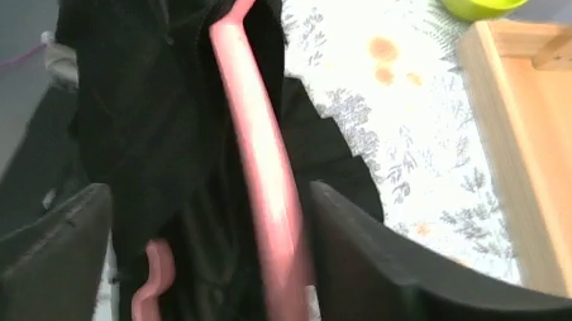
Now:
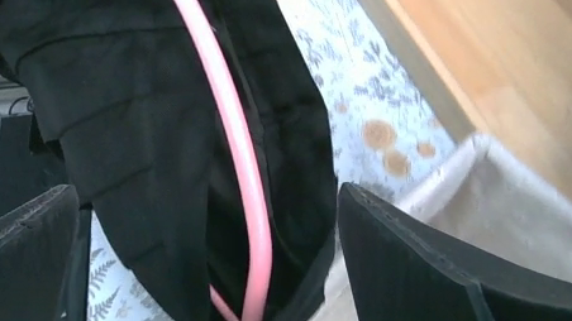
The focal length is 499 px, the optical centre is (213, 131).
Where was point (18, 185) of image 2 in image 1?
[40, 163]
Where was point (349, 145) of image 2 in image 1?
hidden
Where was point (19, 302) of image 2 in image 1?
on the gripper
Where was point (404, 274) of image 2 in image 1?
on the gripper
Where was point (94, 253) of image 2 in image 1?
hidden
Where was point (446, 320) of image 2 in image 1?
on the gripper
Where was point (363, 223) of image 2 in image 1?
on the gripper
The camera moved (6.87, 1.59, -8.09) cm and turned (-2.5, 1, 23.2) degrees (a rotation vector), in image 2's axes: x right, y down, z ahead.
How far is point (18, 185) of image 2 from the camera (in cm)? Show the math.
Same point in image 1: (40, 163)
Lens distortion: small
Corrected for the turn = (40, 163) rotated by (2.5, -1, -23.2) degrees = (54, 209)
Shift in x = 54 − 18 = 36 px
Pixels from centre = 54 − 213 = -159 px
Depth = (focal length × move right − pixels from centre × move ahead) ÷ shift = (499 × 6.87 − (-159) × (-8.09)) ÷ 36 = (3428.13 − 1286.31) ÷ 36 = 2141.82 ÷ 36 = 59.5 cm
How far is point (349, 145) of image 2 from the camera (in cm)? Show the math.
Same point in image 1: hidden, so can't triangulate
Depth by eye ≈ 57.3 cm
